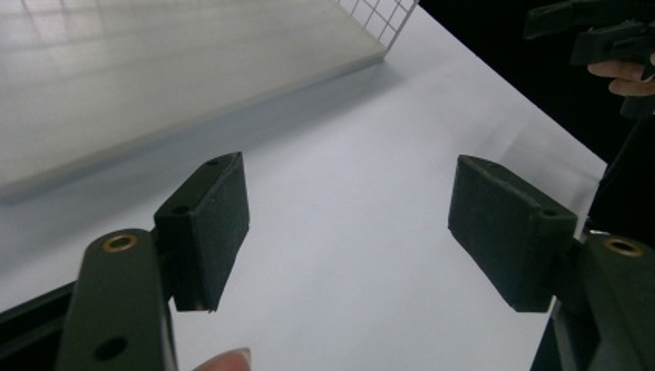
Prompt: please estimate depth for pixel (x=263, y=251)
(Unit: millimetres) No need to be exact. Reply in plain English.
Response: Pixel (x=263, y=251) is at a depth of 230 mm.

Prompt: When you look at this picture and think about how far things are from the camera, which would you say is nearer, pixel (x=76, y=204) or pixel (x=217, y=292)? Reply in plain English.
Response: When pixel (x=76, y=204) and pixel (x=217, y=292) are compared by distance to the camera, the closer is pixel (x=217, y=292).

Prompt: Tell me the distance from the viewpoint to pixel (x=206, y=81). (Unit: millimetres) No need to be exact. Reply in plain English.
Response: Pixel (x=206, y=81) has a depth from the camera of 278 mm.

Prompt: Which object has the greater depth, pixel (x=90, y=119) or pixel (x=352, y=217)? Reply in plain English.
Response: Measured from the camera, the farther of pixel (x=90, y=119) and pixel (x=352, y=217) is pixel (x=352, y=217).

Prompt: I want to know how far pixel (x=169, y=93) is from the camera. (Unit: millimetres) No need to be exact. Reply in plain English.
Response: Pixel (x=169, y=93) lies at roughly 256 mm from the camera.

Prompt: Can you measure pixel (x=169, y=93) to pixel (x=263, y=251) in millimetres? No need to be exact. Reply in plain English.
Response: The distance from pixel (x=169, y=93) to pixel (x=263, y=251) is 142 mm.

